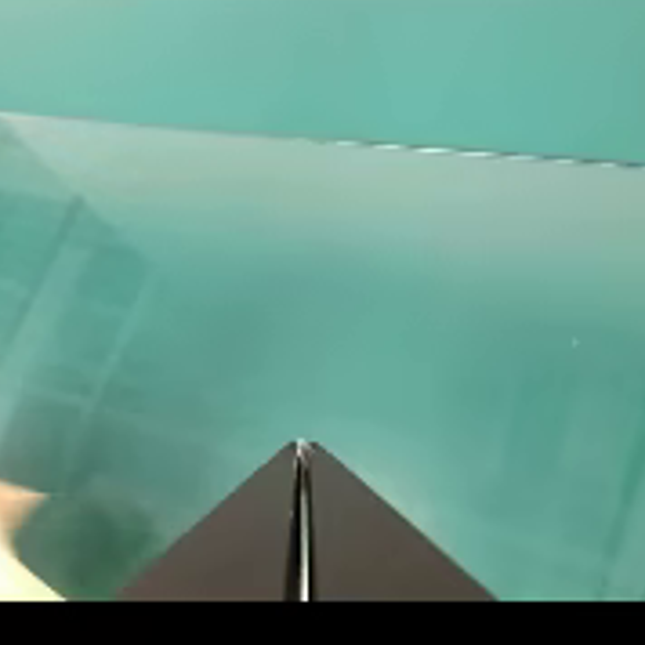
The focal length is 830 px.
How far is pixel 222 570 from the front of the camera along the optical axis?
110mm

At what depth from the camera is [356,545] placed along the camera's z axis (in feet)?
0.400

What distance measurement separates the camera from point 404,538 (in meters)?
0.125

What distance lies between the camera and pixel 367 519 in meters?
0.130

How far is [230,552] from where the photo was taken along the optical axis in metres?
0.115

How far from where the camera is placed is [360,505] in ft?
0.445

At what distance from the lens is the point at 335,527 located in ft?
0.431

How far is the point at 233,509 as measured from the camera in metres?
0.131

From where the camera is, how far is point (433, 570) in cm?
11.5

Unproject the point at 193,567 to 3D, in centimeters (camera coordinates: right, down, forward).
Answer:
(-1.7, 3.3, 11.0)
